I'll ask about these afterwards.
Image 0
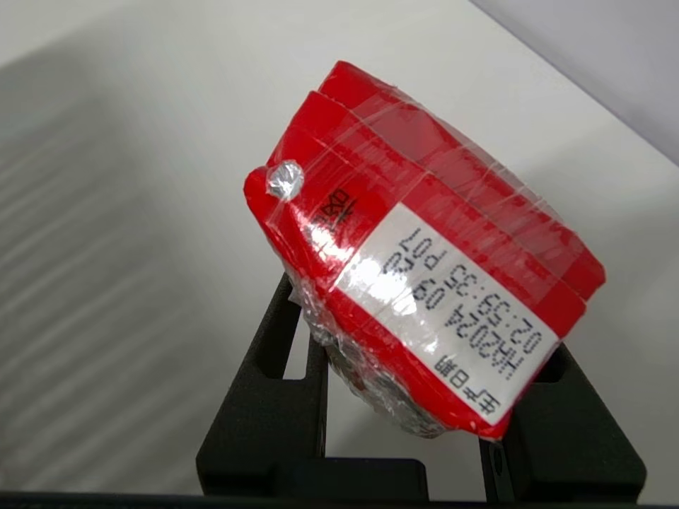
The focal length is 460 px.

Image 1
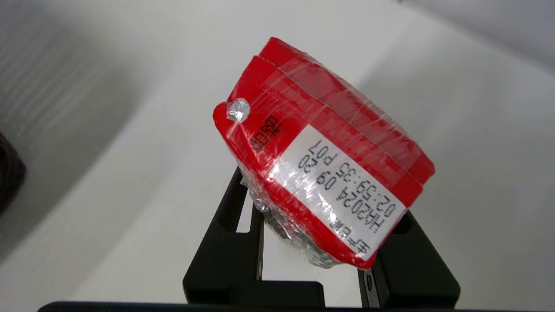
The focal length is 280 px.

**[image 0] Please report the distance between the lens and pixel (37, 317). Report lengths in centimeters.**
about 16.8 cm

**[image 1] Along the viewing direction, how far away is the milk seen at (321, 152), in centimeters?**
about 7.3 cm

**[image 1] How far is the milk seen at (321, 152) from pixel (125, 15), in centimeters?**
about 25.9 cm

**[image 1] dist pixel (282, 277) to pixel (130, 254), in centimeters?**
about 9.8 cm

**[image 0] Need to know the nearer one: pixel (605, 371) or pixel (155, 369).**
pixel (605, 371)

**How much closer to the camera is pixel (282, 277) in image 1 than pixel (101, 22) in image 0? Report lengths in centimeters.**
9.8 cm

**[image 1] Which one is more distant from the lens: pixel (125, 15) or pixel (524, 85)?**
pixel (125, 15)

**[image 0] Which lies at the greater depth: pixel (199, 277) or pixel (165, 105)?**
pixel (165, 105)

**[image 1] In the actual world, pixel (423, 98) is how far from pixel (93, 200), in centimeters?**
about 23.3 cm

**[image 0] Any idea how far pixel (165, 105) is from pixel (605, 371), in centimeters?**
about 20.9 cm

